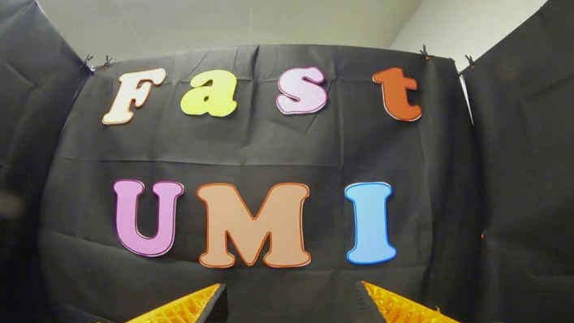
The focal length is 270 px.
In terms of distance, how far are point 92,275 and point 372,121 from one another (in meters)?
1.243

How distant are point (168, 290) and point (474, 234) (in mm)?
1131

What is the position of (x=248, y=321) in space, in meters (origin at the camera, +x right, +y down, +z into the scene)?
(-0.124, 0.563, 0.689)

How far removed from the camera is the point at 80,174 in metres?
0.850

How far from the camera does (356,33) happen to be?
2.182 m

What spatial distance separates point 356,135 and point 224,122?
1.549 ft

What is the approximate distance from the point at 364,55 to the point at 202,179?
2.927ft

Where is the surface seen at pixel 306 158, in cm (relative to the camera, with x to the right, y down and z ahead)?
(6.5, -1.3, 88.6)

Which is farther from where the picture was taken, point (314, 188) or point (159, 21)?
point (159, 21)

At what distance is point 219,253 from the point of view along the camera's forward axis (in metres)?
0.764

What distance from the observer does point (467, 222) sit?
2.673ft

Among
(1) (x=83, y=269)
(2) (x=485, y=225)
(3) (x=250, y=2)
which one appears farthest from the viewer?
(3) (x=250, y=2)

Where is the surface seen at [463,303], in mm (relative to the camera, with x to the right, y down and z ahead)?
(695, 602, 727)

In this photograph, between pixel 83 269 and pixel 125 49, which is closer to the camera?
pixel 83 269

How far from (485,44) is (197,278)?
1.818 m

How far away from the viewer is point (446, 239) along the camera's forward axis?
2.591 ft

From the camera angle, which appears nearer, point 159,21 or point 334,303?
point 334,303

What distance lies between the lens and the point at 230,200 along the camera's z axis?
32.57 inches

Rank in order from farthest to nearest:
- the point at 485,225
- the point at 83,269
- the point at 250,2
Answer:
the point at 250,2 > the point at 485,225 > the point at 83,269

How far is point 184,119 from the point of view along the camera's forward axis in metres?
0.948

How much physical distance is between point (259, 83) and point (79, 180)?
865mm

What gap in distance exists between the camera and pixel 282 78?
1.034 m

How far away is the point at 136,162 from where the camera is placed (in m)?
0.875
